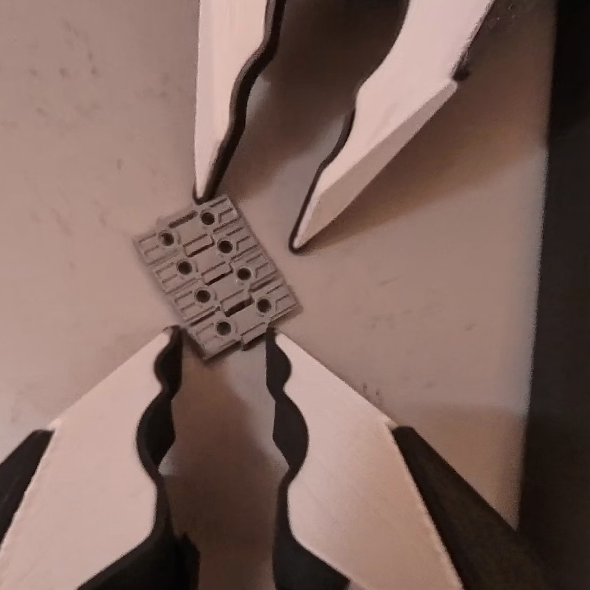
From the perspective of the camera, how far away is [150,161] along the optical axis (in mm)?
173

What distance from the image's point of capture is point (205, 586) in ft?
0.41

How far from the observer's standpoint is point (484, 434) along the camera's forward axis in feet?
0.54

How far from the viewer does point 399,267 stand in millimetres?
182

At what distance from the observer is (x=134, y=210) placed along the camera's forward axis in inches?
6.47

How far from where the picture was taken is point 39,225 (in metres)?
0.15

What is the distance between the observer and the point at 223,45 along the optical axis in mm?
144

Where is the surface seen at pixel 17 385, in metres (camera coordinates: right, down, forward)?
(-0.090, 0.029, 0.132)

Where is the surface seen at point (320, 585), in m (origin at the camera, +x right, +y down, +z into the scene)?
(0.004, 0.045, 0.064)

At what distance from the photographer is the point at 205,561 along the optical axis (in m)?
0.13

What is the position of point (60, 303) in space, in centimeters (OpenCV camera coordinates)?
(-8.0, 0.3, 14.5)

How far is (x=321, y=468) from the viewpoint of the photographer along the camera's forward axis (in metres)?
0.08
